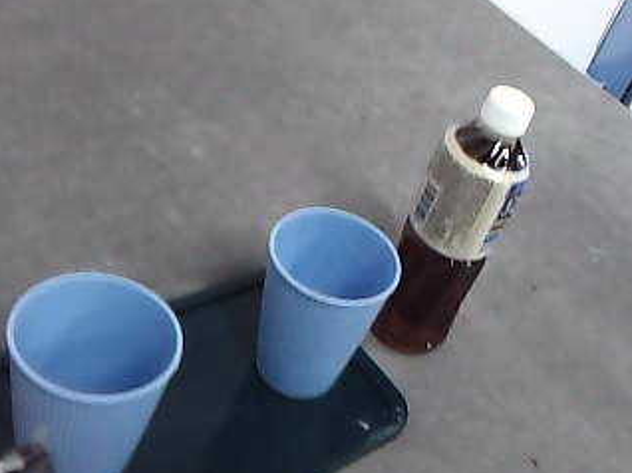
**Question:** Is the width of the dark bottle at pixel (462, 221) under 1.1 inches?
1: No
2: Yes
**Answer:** 1

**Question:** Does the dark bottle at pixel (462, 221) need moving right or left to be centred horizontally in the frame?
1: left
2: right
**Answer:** 1

